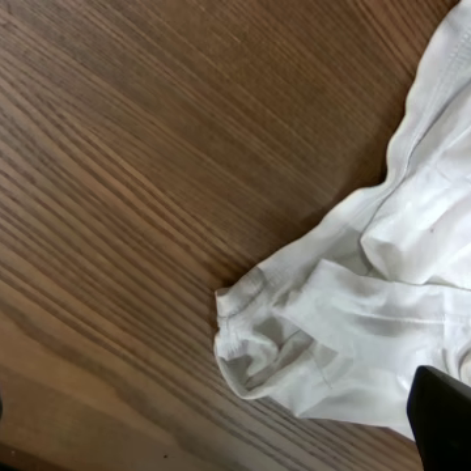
- How far ahead of the fingertips is the cloth at x=444, y=276, measured along the gripper's pointing direction?
Options: 0.14 m | 0.08 m
- 0.14 m
- How far do I shift left or right to line up with the cloth at x=444, y=276?
Options: 0.13 m to the left | 0.13 m to the right
- 0.13 m to the right
